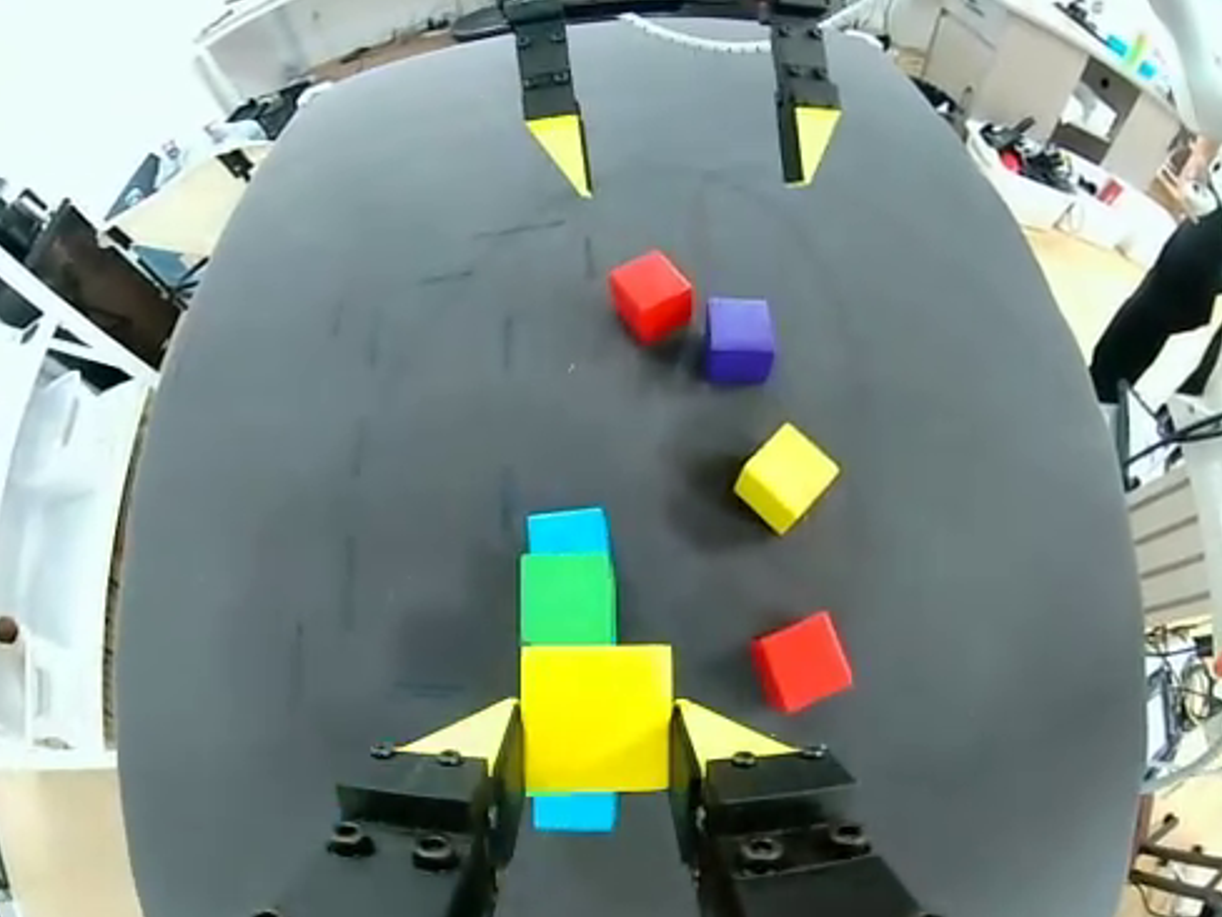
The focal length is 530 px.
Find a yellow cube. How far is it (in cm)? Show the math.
Pixel: (785, 472)
Edges: (756, 451), (812, 502)
Size in the image = sqrt((812 - 756)**2 + (502 - 451)**2) = 76 px
Physical size ~ 3.1 cm
Depth = focal length * physical size / size in the image = 530 * 3.1 / 76 = 21.6 cm
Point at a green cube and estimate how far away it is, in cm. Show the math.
Pixel: (567, 590)
Edges: (522, 600), (614, 600)
Size in the image = 614 - 522 = 92 px
Physical size ~ 3.1 cm
Depth = focal length * physical size / size in the image = 530 * 3.1 / 92 = 17.9 cm
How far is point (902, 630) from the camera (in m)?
0.210
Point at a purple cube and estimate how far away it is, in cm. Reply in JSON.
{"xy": [739, 344], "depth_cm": 22.5}
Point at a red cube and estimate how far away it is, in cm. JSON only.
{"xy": [802, 665], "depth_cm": 18.4}
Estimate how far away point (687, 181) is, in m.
0.301
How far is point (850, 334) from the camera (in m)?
0.256
